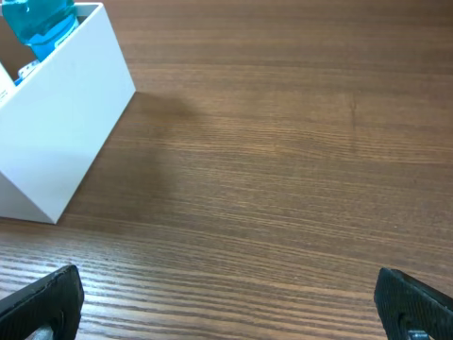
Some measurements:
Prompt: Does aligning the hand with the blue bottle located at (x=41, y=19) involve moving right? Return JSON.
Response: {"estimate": false}

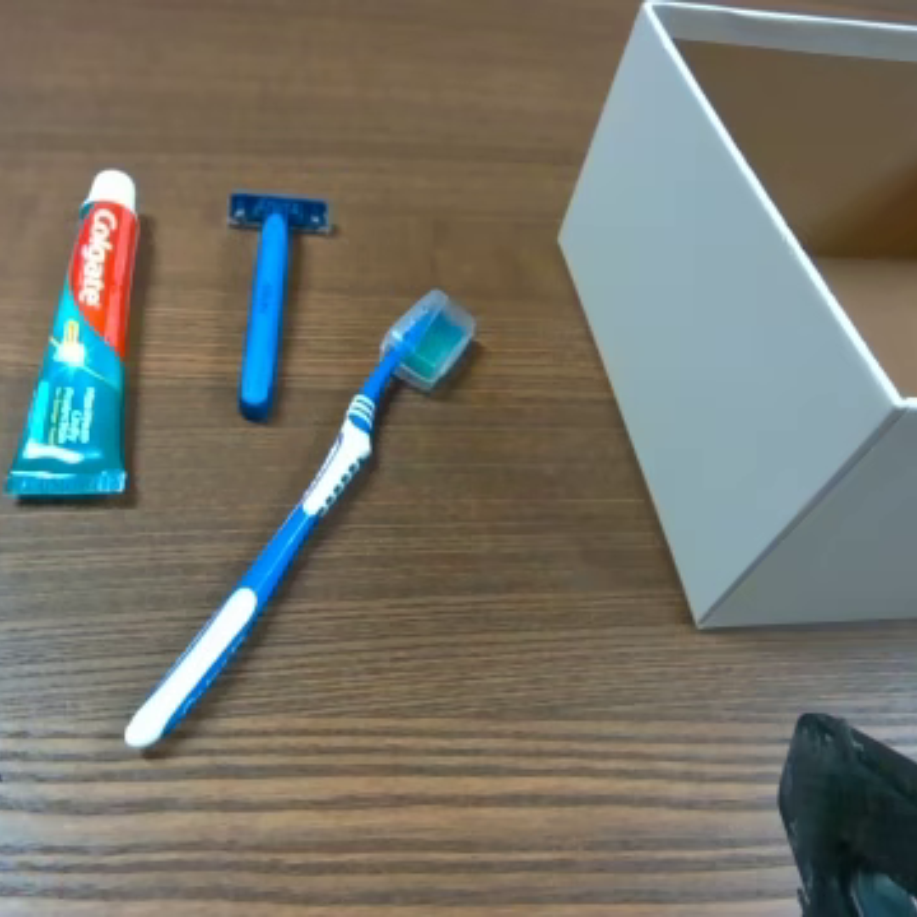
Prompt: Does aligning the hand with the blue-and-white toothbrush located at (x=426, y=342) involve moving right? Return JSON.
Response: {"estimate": true}

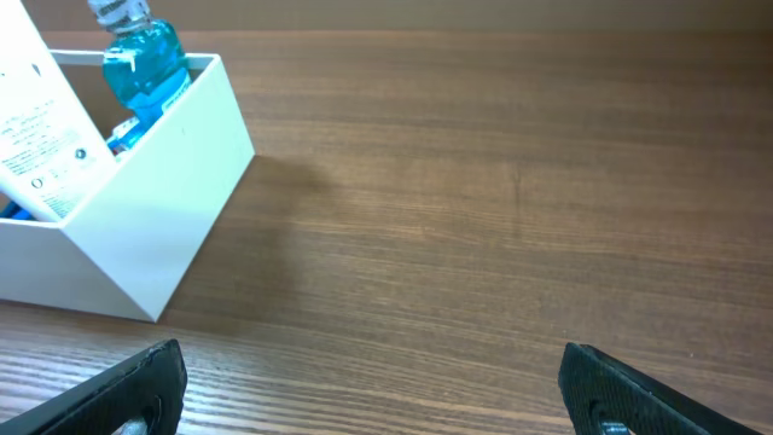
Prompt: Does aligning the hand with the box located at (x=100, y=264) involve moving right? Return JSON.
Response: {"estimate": false}

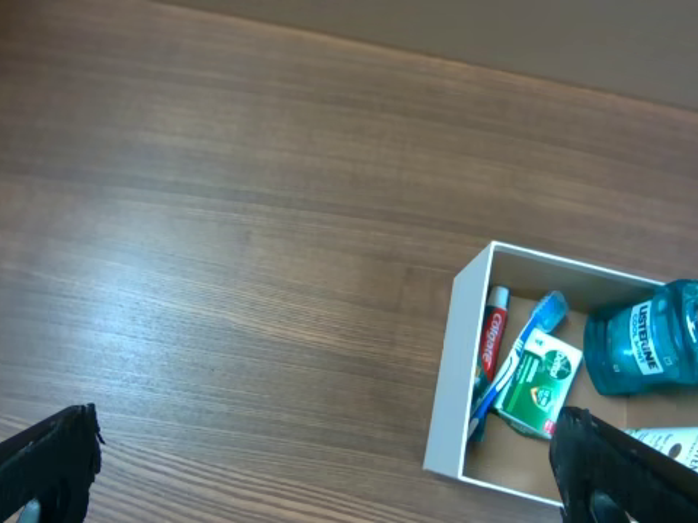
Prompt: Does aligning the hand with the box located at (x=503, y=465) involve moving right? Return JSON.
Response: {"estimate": true}

